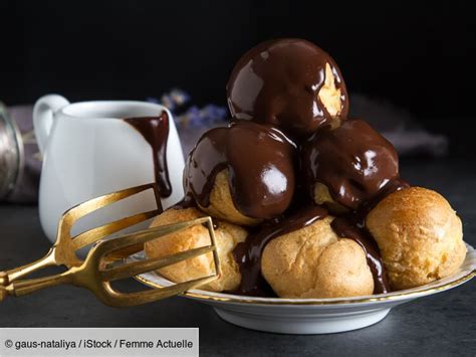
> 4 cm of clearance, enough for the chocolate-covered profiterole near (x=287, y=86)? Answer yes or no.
No.
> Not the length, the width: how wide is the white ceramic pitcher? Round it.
7 cm.
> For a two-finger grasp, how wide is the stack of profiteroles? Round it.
12 cm.
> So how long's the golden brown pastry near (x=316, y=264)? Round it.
5 cm.
